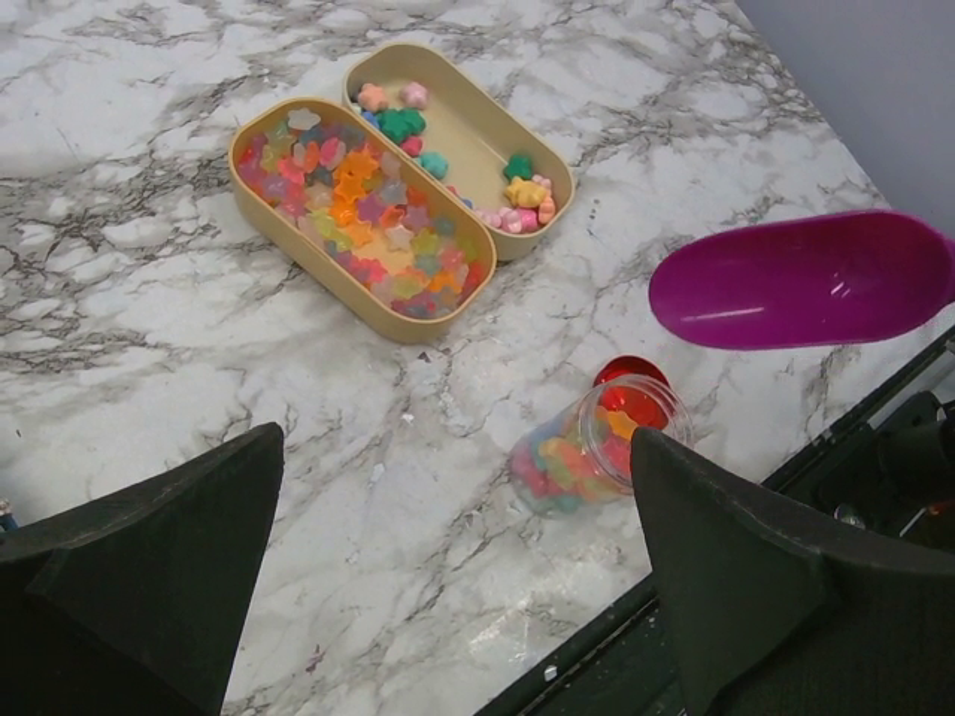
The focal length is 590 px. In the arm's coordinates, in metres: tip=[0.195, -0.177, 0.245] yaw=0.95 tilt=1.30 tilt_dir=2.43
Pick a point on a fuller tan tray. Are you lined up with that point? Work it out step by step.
Fuller tan tray: pixel (378, 324)
Where the gripper would land if lowered vertically: (354, 543)
Gap right in the picture ~ 0.001 m
Gap up in the picture ~ 0.137 m
Picture right, in the arm's axes = (cos(yaw), sin(yaw)) = (cos(0.95), sin(0.95)) = (0.582, 0.813)
Picture up, in the arm's axes = (-sin(yaw), cos(yaw)) = (-0.813, 0.582)
Move = gap right * picture right + gap up * picture up = 0.001 * (0.582, 0.813) + 0.137 * (-0.813, 0.582) = (-0.111, 0.081) m
Target = tip + move = (0.195, -0.177) + (-0.111, 0.081) = (0.084, -0.096) m
Length of the move = sqrt((-0.111)**2 + 0.081**2) = 0.137 m
Lined up (within 0.02 m)? 0.137 >= 0.02, so no
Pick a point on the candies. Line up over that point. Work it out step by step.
Candies: pixel (366, 224)
Where the gripper would land if lowered vertically: (354, 543)
Gap right in the picture ~ -0.013 m, after correcting for the viewing angle (in raw pixels, the point is right of the landing spot)
Gap up in the picture ~ 0.219 m
Picture right, in the arm's axes = (cos(yaw), sin(yaw)) = (cos(0.95), sin(0.95)) = (0.582, 0.813)
Picture up, in the arm's axes = (-sin(yaw), cos(yaw)) = (-0.813, 0.582)
Move = gap right * picture right + gap up * picture up = -0.013 * (0.582, 0.813) + 0.219 * (-0.813, 0.582) = (-0.186, 0.117) m
Target = tip + move = (0.195, -0.177) + (-0.186, 0.117) = (0.009, -0.060) m
Length of the move = sqrt((-0.186)**2 + 0.117**2) = 0.220 m
Lined up to begin with (within 0.02 m)? 0.220 >= 0.02, so no
